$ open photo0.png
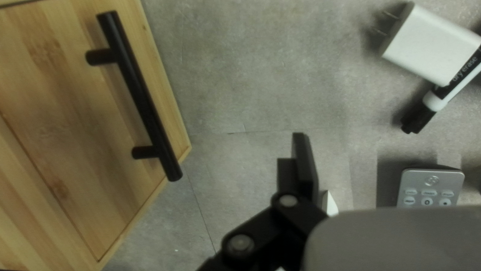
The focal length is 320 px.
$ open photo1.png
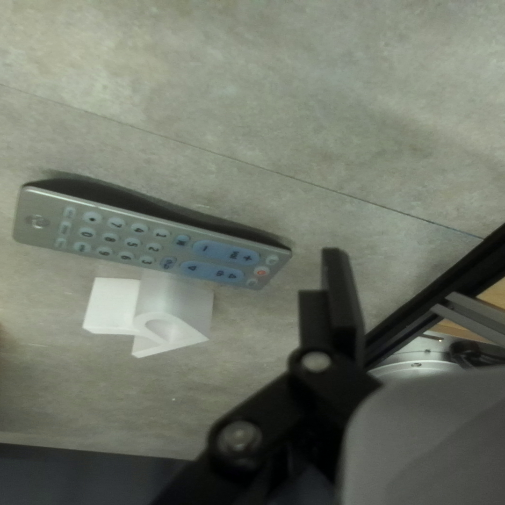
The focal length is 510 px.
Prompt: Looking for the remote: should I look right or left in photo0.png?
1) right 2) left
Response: 1

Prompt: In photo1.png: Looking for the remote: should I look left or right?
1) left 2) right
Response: 1

